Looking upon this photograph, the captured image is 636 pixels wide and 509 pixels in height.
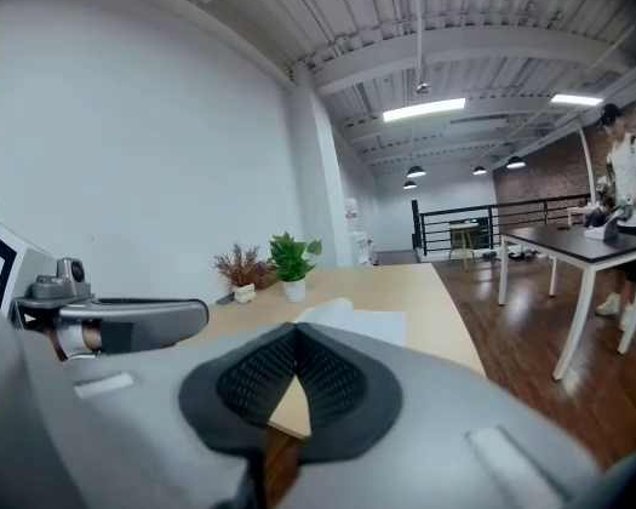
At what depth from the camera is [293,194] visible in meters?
1.592

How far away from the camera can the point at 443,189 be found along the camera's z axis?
4.828 m

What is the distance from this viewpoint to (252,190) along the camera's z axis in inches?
43.78

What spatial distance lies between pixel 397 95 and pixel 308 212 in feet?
8.749

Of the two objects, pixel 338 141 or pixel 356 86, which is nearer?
pixel 356 86

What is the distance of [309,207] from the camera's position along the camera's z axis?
1766mm

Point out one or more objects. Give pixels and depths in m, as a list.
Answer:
- book (350, 318): 0.570 m

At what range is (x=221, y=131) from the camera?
84.7 cm

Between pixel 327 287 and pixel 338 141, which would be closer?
pixel 327 287

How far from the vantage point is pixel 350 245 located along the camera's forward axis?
2.406 meters

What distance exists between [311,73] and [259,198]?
1872 millimetres

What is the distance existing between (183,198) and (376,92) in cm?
317.5

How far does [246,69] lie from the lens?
0.979m

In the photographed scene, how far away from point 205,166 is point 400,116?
101.55 inches

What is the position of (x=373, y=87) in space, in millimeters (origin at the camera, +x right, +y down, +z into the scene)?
(931, -2502, 2087)

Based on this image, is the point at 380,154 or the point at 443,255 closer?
the point at 443,255

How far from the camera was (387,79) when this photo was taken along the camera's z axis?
6.164 feet

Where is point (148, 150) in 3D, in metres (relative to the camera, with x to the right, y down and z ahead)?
(-0.717, -0.425, 0.503)
